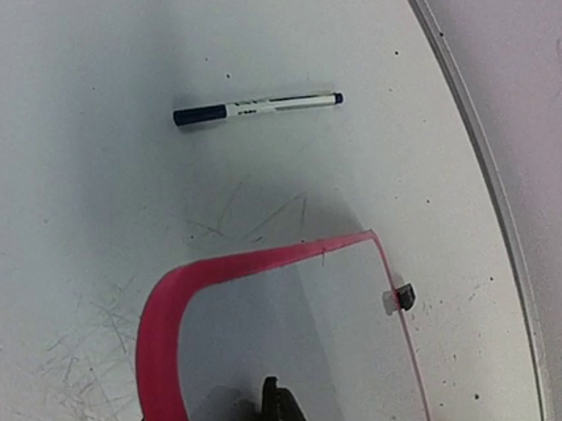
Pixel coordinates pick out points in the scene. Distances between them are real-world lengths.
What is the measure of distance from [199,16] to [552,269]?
39.3cm

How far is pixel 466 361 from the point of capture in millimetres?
354

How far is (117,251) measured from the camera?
0.323 metres

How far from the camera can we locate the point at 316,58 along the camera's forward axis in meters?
0.389

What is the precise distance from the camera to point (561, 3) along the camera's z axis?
0.286 m

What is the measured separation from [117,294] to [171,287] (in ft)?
0.850

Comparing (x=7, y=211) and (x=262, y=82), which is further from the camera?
(x=262, y=82)

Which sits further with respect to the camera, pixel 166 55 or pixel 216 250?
pixel 166 55

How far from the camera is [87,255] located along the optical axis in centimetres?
31.8

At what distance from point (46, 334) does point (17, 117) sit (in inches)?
7.16

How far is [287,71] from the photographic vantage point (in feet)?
1.249

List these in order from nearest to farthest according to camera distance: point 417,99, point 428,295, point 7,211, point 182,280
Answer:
point 182,280
point 7,211
point 428,295
point 417,99

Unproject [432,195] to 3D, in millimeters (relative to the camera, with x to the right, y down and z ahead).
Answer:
(132, -12, 380)

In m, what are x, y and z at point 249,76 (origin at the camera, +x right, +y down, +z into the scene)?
(-0.026, -0.113, 0.373)

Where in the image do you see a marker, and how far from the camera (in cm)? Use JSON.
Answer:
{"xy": [257, 109], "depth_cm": 36.1}

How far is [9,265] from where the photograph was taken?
0.304 metres

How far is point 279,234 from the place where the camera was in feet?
1.142

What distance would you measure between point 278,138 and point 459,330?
0.732ft
